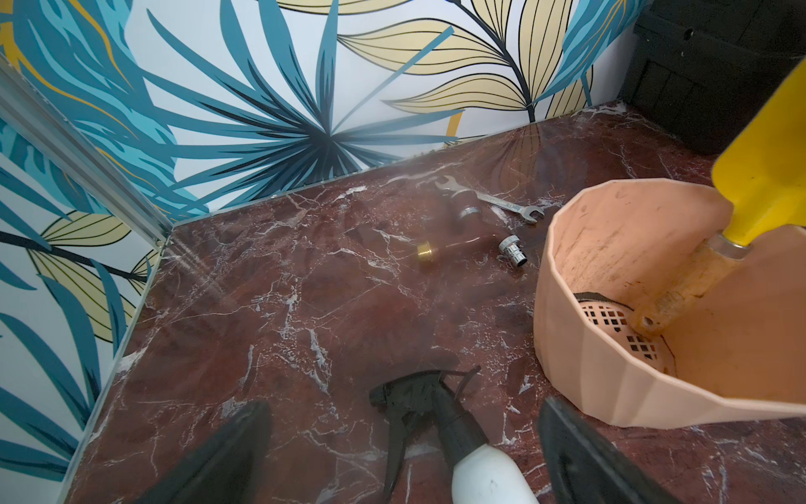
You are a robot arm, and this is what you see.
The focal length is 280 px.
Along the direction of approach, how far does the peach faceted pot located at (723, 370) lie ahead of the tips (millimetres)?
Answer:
Still 68 millimetres.
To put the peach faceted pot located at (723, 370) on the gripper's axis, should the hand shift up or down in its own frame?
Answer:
The gripper should go down.
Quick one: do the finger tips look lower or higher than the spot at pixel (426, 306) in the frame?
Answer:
The finger tips are lower in the frame.
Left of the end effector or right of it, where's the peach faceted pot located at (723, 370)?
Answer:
Right, no doubt.
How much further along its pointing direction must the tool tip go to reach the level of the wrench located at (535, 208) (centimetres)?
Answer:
The wrench located at (535, 208): 27 centimetres.
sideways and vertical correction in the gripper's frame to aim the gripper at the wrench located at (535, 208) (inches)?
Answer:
Move the gripper 6 inches to the right and 1 inch down.
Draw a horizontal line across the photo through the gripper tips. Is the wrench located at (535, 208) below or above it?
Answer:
In the photo, the wrench located at (535, 208) is above the gripper tips.
